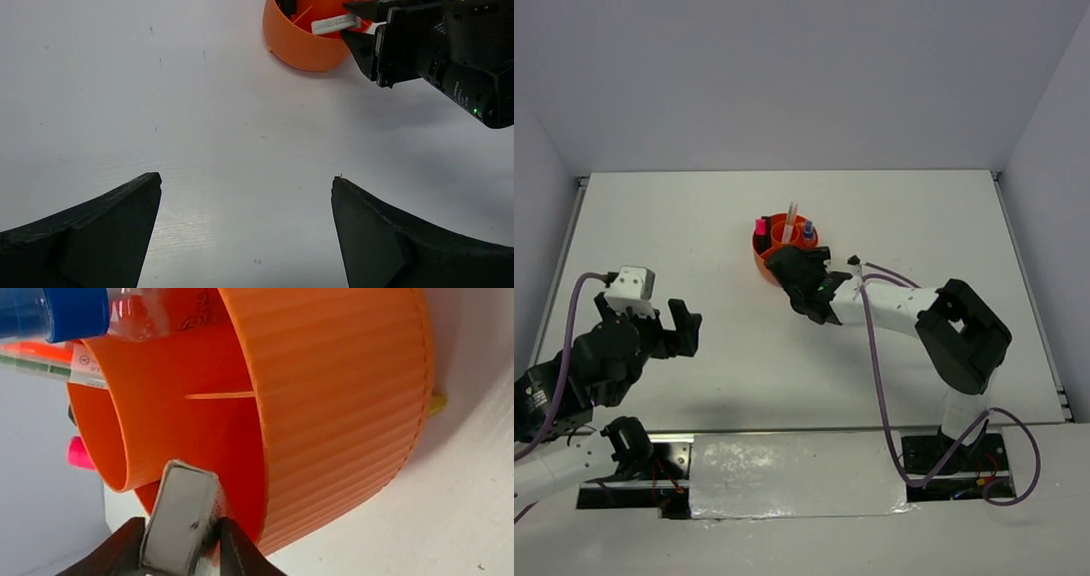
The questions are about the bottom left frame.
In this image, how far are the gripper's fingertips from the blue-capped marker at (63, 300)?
7.5 centimeters

